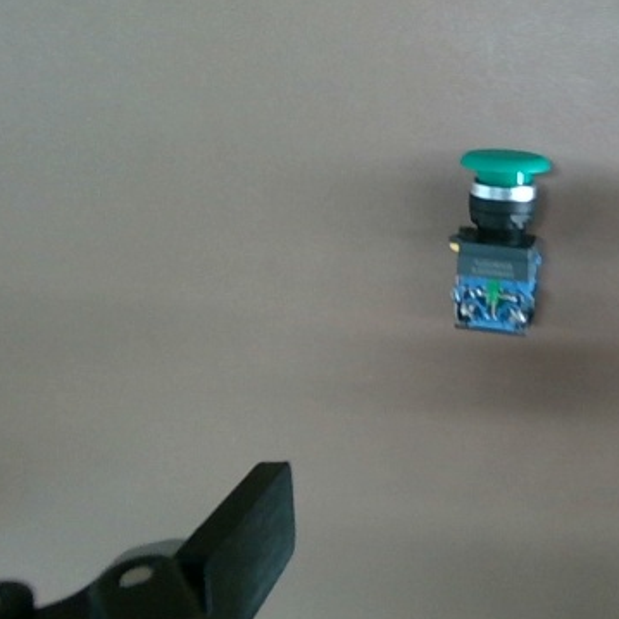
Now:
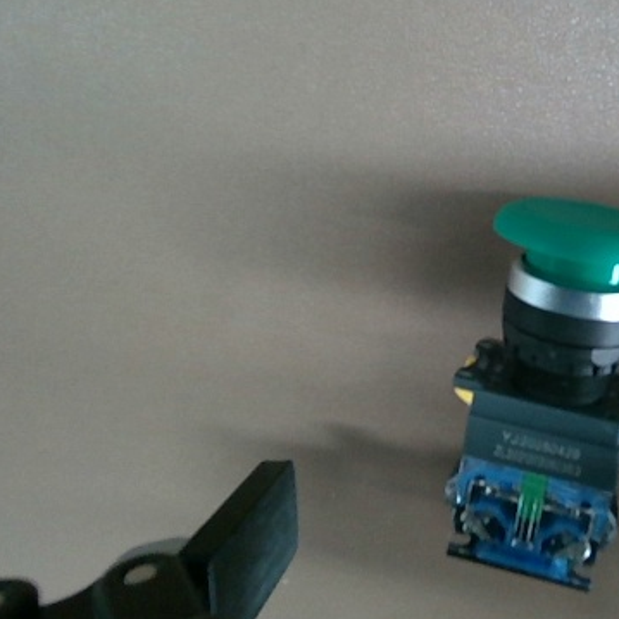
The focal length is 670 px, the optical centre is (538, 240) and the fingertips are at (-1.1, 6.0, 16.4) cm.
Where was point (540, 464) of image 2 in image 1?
[494, 274]
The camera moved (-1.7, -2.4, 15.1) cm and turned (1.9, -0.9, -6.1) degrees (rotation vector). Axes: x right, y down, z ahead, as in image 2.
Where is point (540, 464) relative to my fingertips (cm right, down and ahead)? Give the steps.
In image 1: (494, 274)
Lens distortion: small
Corrected for the turn = (494, 274) rotated by (-1.9, 0.9, 6.1) degrees = (500, 292)
Shift in y = 292 − 464 = -172 px
Pixels from centre = 292 − 240 = 52 px
Depth = (focal length × move down − pixels from centre × move ahead) / shift = (670 × (-2.4) − 52 × 15.1) / (-172) = (-1608 − 785.2) / (-172) = -2393.2 / (-172) = 13.9 cm
Right of the camera = (x − centre x) × depth / focal length = (540 − 538) × 13.9 / 670 = 0.0 cm
Down from the camera = (y − centre y) × depth / focal length = (464 − 240) × 13.9 / 670 = 4.6 cm
From the fingertips = (right, down, depth) − fingertips = (0.0, 4.6, 13.9) − (-1.1, 6.0, 16.4) = (1.1, -1.4, -2.5) cm
Between the fingers? maybe
